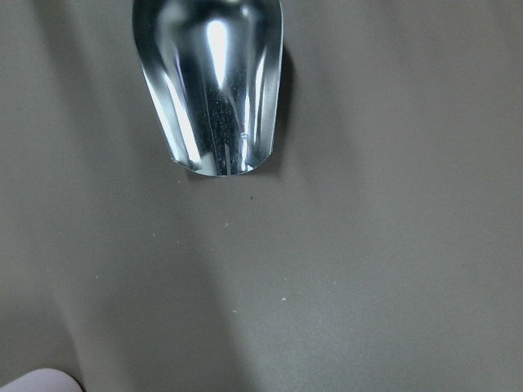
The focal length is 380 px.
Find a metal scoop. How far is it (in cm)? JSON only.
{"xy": [209, 53], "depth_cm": 25.4}
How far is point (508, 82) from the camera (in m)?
0.278
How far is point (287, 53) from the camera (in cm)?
27.9
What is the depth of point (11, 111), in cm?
28.4
